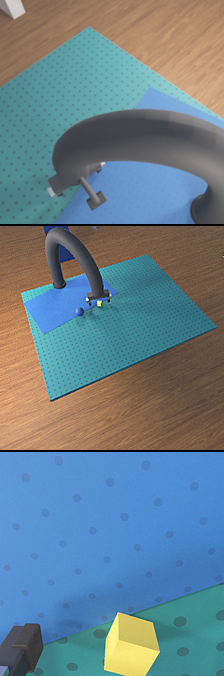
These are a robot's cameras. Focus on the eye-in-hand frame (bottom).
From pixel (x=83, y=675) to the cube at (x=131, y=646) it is 6.7 centimetres.
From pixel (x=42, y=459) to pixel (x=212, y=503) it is 8.2 centimetres.
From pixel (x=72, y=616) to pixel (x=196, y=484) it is 9.9 centimetres.
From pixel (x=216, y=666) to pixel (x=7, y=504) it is 16.6 centimetres.
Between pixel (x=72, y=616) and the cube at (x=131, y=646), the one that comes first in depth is the cube at (x=131, y=646).
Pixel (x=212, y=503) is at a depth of 10.0 centimetres.
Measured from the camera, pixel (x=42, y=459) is 9.4 centimetres away.
